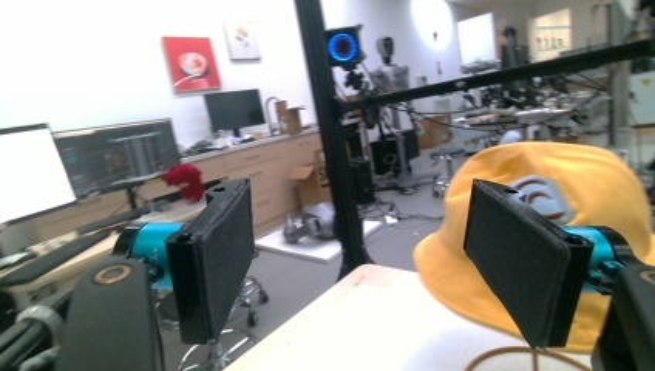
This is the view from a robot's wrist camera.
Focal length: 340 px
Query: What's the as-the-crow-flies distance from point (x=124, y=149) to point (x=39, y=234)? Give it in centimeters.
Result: 90.4
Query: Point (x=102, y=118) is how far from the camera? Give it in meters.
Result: 2.682
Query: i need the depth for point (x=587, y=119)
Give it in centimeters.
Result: 159.2
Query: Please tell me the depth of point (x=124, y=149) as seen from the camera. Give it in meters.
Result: 1.625
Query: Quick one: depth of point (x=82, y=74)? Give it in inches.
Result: 101.7
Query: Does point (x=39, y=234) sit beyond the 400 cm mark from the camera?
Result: no
